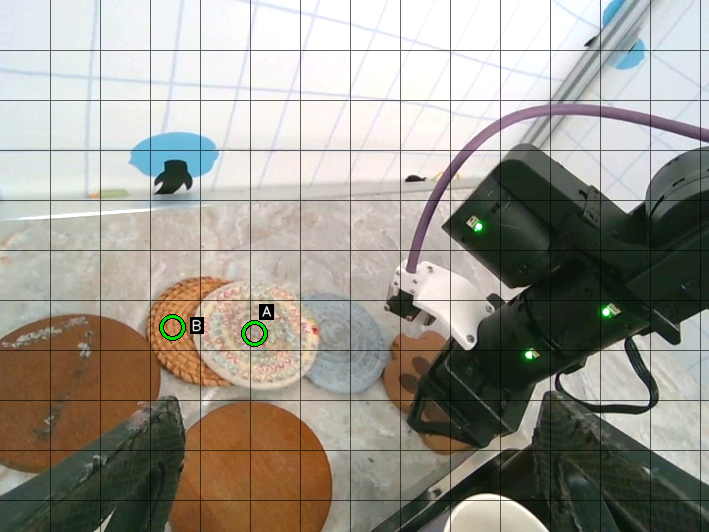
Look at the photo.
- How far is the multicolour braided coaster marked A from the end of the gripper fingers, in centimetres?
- 28.1 centimetres
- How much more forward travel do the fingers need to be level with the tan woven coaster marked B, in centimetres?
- 21.4 centimetres
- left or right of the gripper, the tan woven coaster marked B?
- Left
